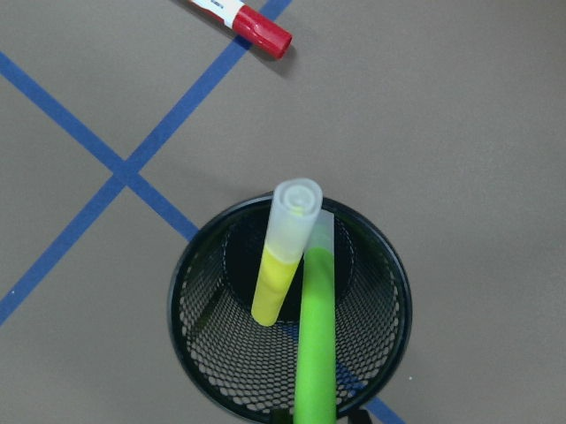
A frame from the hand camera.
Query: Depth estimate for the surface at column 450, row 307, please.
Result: About 24.5 centimeters.
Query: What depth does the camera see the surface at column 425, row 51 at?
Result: About 23.1 centimeters.
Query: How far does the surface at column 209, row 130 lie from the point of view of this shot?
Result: About 23.7 centimeters.
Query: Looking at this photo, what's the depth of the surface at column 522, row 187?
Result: About 23.7 centimeters.
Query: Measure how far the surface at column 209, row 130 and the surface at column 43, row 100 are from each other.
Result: About 9.8 centimeters.
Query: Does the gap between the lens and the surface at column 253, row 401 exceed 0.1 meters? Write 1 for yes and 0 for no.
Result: 1
